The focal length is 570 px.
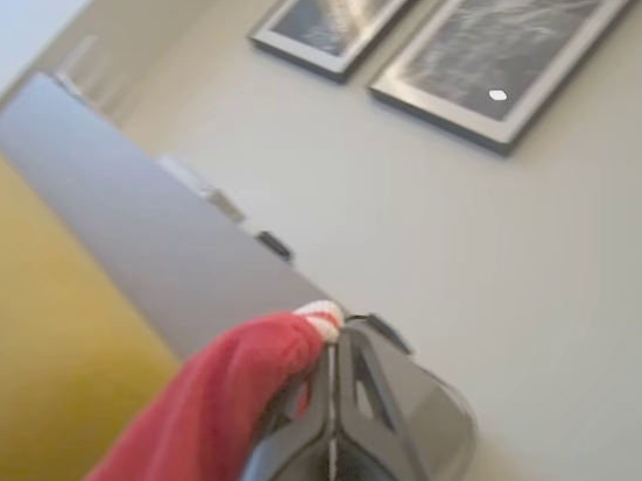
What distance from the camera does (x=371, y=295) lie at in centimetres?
109.3

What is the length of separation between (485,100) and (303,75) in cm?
50.8

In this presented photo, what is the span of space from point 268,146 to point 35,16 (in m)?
0.88

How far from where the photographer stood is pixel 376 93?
133.2 centimetres

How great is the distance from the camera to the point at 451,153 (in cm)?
118.9

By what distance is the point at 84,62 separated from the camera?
5.512 ft

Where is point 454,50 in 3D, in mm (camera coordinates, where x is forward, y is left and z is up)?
(1295, -302, 431)

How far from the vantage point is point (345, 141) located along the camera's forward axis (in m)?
1.31

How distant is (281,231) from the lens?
4.084 ft

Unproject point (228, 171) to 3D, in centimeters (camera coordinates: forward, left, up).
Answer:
(141.2, 22.8, 17.0)

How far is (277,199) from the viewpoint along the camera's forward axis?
1303 millimetres

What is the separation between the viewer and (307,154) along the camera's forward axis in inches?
52.77

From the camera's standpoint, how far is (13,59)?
159.3cm

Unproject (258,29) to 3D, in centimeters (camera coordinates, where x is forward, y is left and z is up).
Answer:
(164.7, 18.1, 60.6)
